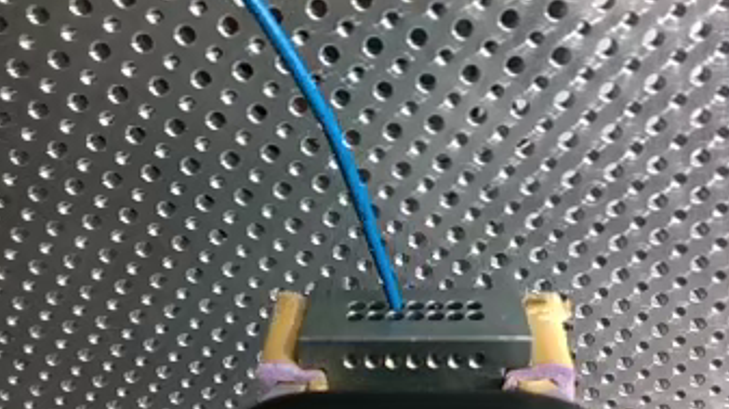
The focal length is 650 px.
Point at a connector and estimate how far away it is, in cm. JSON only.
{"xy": [414, 338], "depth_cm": 11.1}
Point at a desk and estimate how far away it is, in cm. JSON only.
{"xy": [650, 161], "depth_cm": 31.4}
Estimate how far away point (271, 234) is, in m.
0.334
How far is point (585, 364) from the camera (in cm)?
37.4
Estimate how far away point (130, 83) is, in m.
0.297
